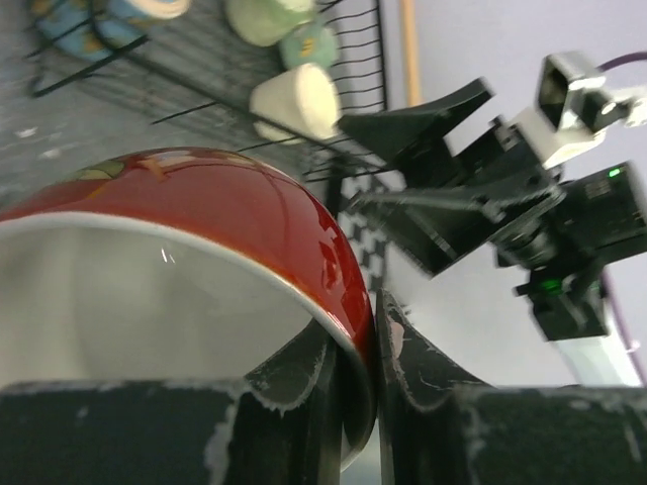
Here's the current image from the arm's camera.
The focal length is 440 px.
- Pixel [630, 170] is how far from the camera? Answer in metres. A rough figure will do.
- approx. 0.30 metres
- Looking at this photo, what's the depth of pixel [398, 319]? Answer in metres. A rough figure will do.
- approx. 0.11 metres
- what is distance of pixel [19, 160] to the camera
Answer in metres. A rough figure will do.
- approx. 0.41 metres
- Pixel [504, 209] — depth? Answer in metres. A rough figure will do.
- approx. 0.26 metres
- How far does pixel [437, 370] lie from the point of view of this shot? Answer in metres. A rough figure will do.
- approx. 0.08 metres
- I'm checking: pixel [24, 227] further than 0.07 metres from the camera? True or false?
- true
